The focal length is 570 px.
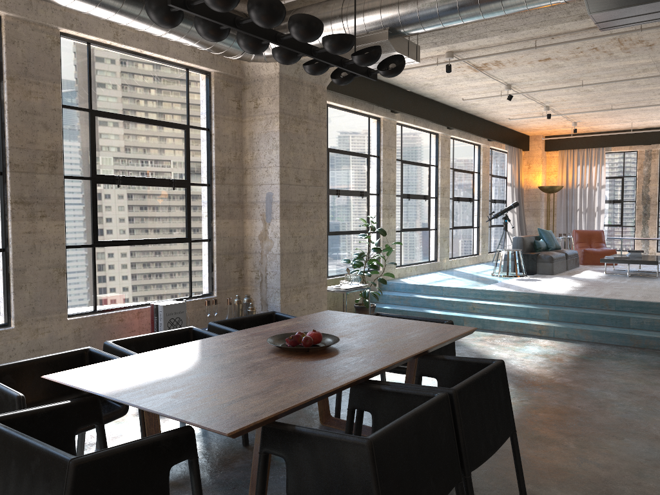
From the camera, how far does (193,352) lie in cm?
328

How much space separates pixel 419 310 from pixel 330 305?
4.29 ft

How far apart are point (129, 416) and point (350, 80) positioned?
3.02 m

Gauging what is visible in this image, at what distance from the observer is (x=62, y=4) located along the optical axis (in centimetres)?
445

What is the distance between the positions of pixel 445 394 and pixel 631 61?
283 inches

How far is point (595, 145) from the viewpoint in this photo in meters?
14.6

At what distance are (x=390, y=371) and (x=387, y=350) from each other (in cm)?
102

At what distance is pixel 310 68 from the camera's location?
375 cm

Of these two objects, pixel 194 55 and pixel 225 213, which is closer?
pixel 194 55

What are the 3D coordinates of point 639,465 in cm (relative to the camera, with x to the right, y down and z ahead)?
(191, 135, 353)

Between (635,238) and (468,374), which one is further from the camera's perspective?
(635,238)

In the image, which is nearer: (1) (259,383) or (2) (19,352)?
(1) (259,383)

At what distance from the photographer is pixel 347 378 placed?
2.77m

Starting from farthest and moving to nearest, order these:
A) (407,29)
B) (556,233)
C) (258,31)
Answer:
(556,233) → (407,29) → (258,31)

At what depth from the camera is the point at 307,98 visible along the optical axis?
6.86 m

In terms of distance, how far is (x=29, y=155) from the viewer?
4.77 metres

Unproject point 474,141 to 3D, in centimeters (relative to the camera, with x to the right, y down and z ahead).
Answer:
(317, -232, 1251)

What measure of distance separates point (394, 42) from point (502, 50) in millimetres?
2739

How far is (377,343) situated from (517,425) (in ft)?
4.83

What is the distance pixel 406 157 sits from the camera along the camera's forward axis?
10268mm

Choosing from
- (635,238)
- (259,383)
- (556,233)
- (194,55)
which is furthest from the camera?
(556,233)

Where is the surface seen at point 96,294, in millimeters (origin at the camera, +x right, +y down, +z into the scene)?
(-2199, 440, 5379)

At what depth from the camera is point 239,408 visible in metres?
2.33
